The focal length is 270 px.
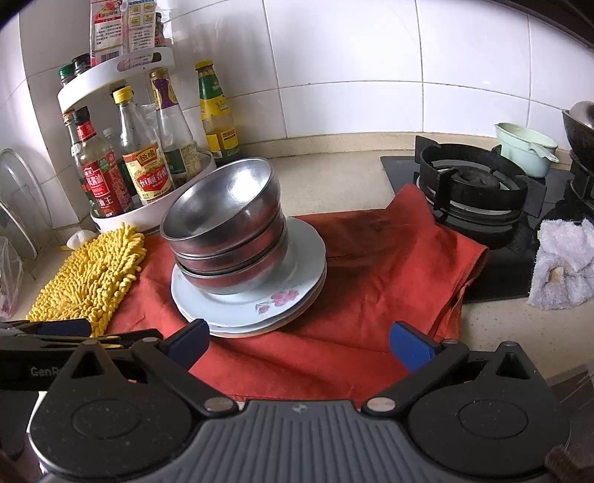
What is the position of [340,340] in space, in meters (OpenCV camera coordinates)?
(0.037, 0.075, 0.237)

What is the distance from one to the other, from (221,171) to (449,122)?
56.5 centimetres

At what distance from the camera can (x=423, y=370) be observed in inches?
2.73

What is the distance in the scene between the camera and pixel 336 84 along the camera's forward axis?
0.507 metres

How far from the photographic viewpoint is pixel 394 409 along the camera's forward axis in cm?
5.4

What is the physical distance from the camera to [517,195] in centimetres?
30.1

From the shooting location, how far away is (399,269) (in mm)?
282

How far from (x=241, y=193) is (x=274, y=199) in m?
0.061

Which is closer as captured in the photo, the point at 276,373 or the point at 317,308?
the point at 276,373

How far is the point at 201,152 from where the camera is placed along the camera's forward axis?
0.566 m

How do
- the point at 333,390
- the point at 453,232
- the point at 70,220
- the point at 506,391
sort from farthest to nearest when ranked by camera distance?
the point at 70,220, the point at 453,232, the point at 333,390, the point at 506,391

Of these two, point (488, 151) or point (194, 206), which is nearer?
point (194, 206)

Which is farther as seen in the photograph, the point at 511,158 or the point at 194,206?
the point at 511,158

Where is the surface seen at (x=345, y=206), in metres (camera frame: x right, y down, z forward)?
(0.071, -0.077, 0.418)

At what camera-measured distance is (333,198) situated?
438 millimetres

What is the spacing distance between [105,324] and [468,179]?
22.91 inches

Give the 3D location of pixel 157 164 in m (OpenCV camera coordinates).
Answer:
(-0.226, -0.148, 0.388)

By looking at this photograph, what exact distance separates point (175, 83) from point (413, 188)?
565mm

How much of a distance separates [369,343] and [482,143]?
0.615 meters

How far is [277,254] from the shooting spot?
0.242 metres

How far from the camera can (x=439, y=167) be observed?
1.394 feet

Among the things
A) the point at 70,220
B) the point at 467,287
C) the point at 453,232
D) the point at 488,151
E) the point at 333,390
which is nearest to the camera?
the point at 333,390

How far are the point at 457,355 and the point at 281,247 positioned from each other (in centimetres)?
18.9
